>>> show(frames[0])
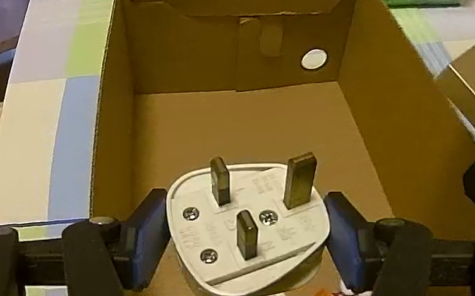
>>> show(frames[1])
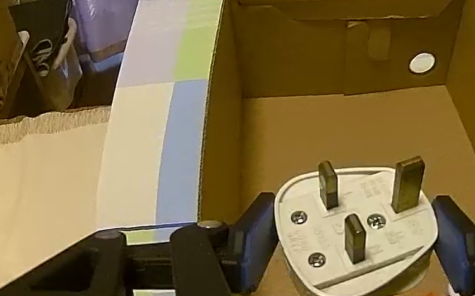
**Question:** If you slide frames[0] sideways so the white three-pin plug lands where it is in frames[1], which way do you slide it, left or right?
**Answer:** right

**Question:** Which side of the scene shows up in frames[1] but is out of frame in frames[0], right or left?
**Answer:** left

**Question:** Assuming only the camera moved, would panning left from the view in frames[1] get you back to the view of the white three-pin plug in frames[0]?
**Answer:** no

